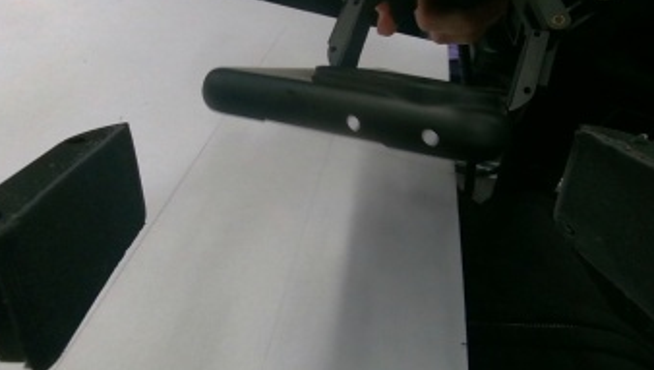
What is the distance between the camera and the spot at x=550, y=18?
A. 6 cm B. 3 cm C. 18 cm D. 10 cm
C
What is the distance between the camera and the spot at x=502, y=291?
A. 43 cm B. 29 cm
B
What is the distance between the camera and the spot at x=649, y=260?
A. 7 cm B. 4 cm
A
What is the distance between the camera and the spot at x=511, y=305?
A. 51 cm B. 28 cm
B
